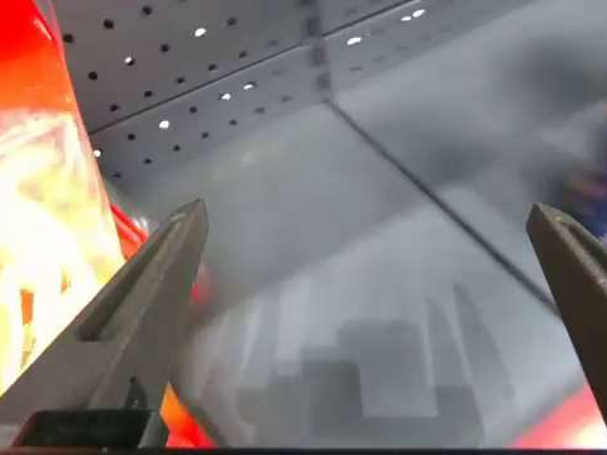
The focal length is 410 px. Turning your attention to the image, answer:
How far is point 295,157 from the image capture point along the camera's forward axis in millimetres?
324

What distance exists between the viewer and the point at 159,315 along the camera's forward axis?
95 millimetres

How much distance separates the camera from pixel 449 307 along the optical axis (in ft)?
0.730

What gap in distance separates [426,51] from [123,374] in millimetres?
392

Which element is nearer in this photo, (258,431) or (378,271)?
(258,431)

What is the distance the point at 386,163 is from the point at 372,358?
0.147m

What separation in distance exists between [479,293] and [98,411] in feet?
0.669

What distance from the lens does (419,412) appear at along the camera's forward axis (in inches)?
7.57

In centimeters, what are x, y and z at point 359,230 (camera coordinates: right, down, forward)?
(3.7, 0.2, 26.8)

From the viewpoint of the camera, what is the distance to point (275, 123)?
1.166 feet

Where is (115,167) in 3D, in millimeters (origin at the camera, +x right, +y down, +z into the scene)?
(-139, -45, 324)

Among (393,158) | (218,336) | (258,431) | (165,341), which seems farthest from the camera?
(393,158)

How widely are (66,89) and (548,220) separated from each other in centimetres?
19.5

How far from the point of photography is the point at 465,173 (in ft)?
0.921

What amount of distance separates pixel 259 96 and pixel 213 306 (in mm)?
176

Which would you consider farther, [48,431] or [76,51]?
[76,51]

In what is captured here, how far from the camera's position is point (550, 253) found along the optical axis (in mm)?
109

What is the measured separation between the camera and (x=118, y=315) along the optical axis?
0.089m

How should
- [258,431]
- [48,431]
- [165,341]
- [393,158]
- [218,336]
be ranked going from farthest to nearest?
[393,158]
[218,336]
[258,431]
[165,341]
[48,431]

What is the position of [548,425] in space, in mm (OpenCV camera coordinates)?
(111, 90, 178)

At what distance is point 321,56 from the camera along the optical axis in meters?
0.341

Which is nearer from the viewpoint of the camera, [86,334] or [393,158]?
[86,334]

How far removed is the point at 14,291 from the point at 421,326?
0.180 m
